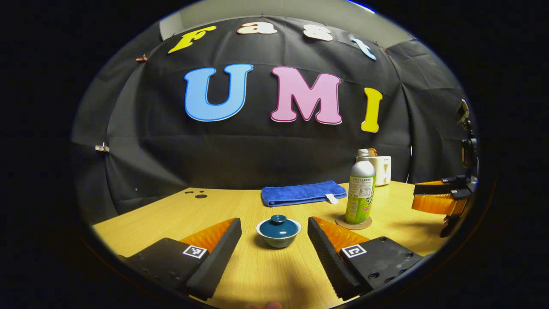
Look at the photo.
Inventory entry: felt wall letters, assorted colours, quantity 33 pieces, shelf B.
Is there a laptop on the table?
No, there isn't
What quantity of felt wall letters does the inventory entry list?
The entry lists 33 pieces.
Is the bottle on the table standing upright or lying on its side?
Standing upright
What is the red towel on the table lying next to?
The towel on the table is blue, not red, and it lies near the bottle.
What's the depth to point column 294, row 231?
0.20 m
